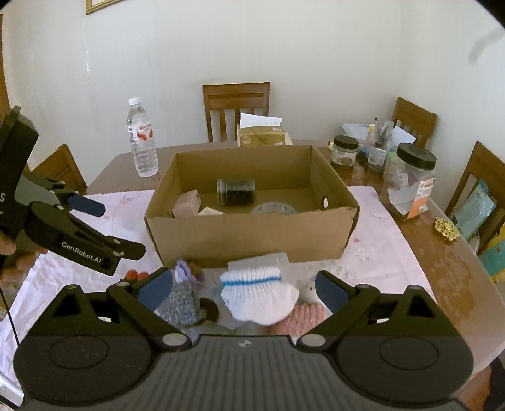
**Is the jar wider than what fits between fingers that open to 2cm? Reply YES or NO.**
YES

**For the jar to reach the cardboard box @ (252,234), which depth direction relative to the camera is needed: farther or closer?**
closer

